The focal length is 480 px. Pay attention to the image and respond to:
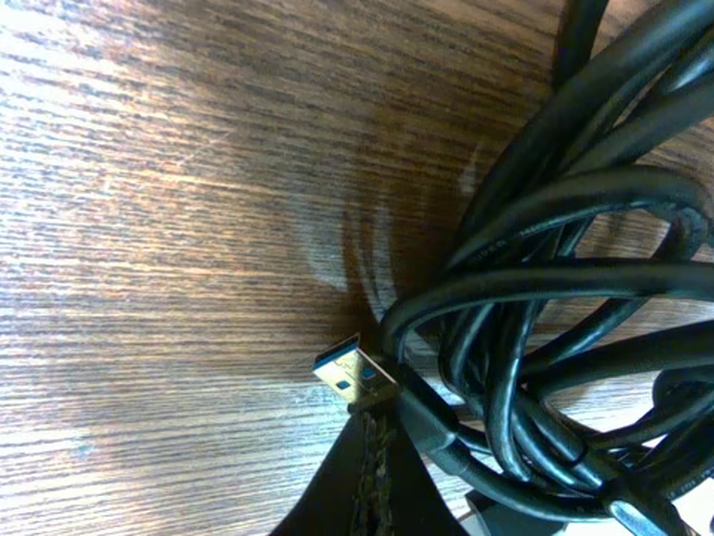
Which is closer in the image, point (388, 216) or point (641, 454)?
point (388, 216)

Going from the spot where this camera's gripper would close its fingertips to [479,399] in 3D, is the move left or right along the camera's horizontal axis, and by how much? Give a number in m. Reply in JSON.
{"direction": "right", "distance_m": 0.022}

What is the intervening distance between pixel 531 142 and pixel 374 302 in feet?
0.138

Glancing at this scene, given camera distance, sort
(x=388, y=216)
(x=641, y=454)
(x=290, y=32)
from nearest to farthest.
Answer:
(x=290, y=32) < (x=388, y=216) < (x=641, y=454)

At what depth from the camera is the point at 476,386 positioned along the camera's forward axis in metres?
0.099

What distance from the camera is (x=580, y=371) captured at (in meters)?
0.088

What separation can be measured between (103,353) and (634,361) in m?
0.088

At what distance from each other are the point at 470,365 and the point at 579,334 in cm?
2.5

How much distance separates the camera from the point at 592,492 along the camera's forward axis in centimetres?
10.3

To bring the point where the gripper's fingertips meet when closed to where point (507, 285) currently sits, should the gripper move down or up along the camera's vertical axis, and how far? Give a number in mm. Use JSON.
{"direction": "up", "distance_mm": 31}

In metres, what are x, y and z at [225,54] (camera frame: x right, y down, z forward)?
(-0.018, -0.029, 0.065)

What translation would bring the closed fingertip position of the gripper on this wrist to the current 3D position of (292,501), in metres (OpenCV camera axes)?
(-0.020, 0.024, 0.024)

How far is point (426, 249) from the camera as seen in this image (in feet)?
0.313

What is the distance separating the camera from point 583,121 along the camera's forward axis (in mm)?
78

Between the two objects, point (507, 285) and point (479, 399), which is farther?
point (479, 399)

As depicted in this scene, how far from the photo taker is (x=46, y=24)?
5.7cm

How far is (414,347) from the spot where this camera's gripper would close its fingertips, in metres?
0.022

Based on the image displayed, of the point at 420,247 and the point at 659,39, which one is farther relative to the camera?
the point at 420,247

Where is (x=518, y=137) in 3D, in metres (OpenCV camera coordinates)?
(0.028, -0.023, 0.082)

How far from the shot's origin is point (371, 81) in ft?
0.244

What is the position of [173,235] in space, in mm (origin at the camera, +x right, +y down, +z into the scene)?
(-28, -5, 75)

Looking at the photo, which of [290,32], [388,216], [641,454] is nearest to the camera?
[290,32]

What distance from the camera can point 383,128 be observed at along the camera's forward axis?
79 millimetres

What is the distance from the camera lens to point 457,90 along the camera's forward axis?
0.264 feet

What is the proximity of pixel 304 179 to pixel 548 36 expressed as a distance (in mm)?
49

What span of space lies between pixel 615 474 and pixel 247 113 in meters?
0.103

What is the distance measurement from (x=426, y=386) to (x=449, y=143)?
4.9 centimetres
